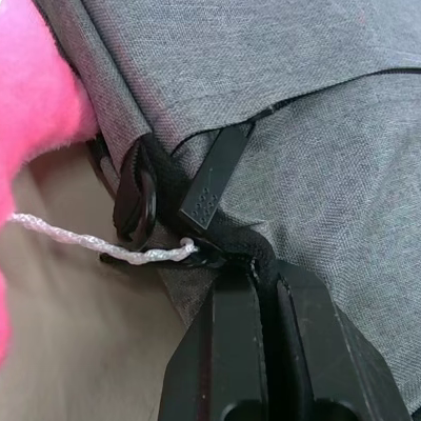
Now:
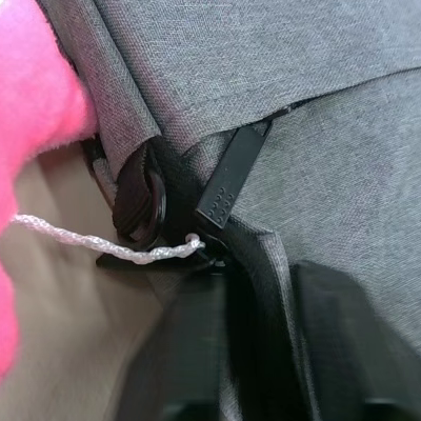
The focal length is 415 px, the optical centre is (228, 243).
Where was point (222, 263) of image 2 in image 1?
moved
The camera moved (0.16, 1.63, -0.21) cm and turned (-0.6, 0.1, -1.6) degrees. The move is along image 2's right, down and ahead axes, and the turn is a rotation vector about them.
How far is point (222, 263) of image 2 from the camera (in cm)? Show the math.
Same point in image 1: it moved, so can't triangulate
Estimated depth ~ 9.3 cm
